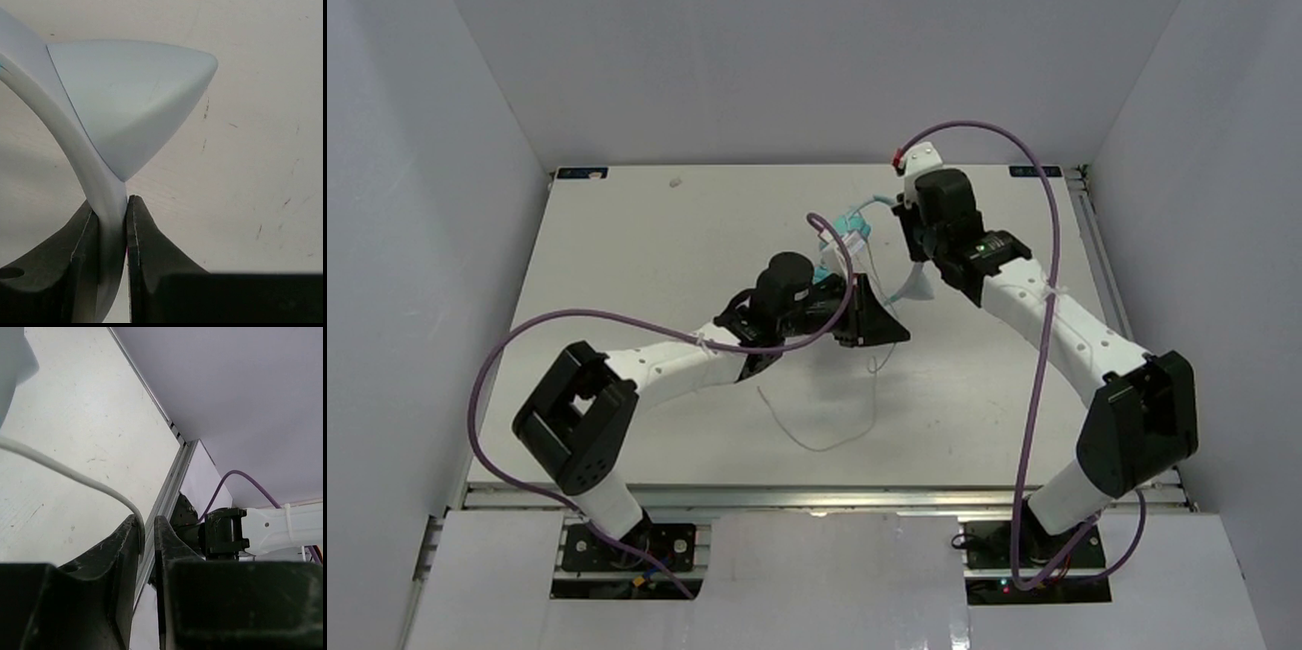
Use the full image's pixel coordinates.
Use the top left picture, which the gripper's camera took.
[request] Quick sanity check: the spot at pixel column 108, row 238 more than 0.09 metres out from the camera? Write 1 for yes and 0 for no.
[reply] 1
